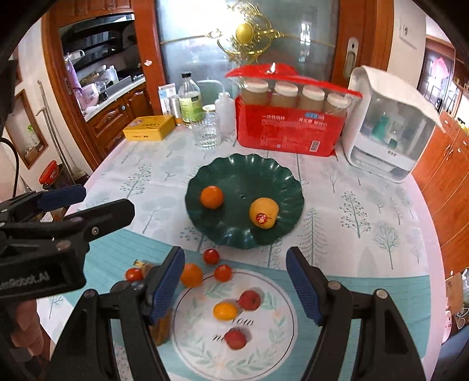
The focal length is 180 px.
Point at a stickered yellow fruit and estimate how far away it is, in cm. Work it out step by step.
Location: (264, 209)
Edge pixels: (258, 226), (268, 197)
Span in pixels = √((268 − 258)² + (226 − 197)²) = 31 px
Physical span ≈ 5.4 cm
Depth = focal length × physical span ÷ span in pixels = 180 × 5.4 ÷ 31 = 31.4 cm
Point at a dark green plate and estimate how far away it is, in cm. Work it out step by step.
Location: (245, 179)
Edge pixels: (187, 211), (301, 190)
Span in pixels = √((301 − 187)² + (211 − 190)²) = 116 px
Physical span ≈ 24.0 cm
Depth = focal length × physical span ÷ span in pixels = 180 × 24.0 ÷ 116 = 37.2 cm
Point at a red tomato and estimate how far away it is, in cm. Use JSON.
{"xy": [210, 256], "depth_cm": 28.6}
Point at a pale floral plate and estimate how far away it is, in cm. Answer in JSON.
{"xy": [271, 327], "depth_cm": 22.9}
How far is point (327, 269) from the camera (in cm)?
28.2
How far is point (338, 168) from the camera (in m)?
0.44
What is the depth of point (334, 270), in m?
0.28
